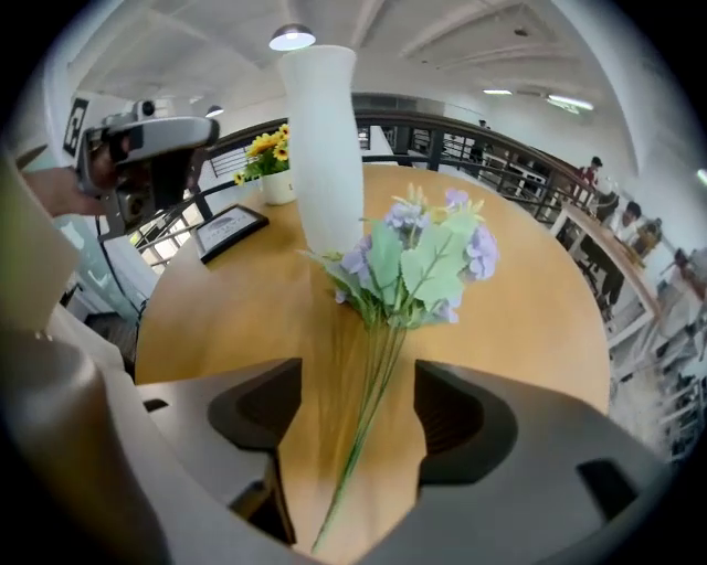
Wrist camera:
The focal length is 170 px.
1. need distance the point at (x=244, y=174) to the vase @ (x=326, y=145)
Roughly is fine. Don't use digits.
thirty-two centimetres
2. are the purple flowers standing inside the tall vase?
no, they're lying on the table in front of it.
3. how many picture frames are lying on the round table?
just one
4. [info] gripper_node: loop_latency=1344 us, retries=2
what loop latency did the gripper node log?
1344 us
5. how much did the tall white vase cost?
i can't tell its price from a photo.
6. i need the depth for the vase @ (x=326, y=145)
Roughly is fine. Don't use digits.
fourteen centimetres
